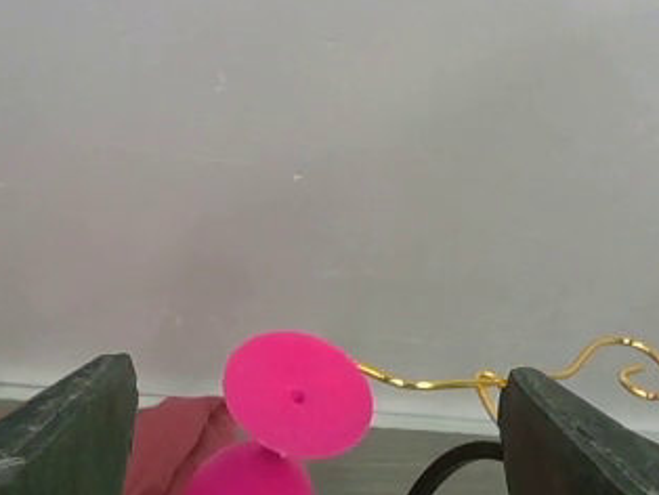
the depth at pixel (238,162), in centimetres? Around 55.8 centimetres
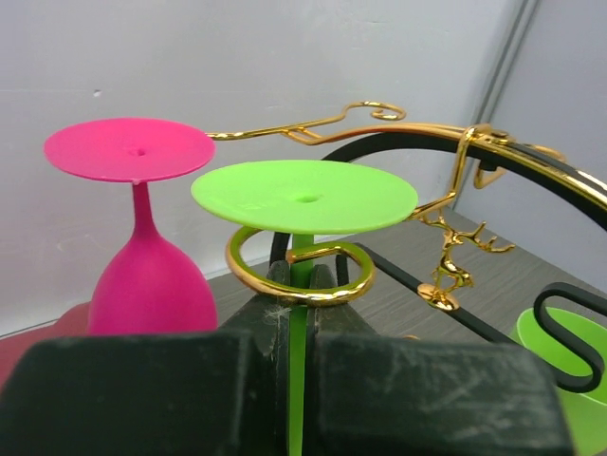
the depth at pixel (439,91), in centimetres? Around 65.0 centimetres
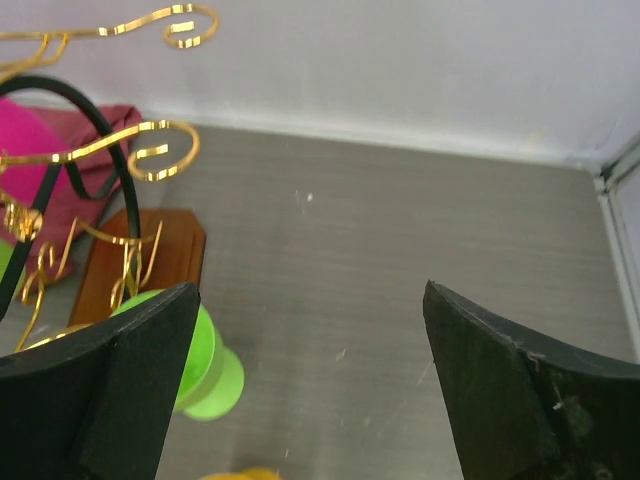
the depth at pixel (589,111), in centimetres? Around 50.4 centimetres
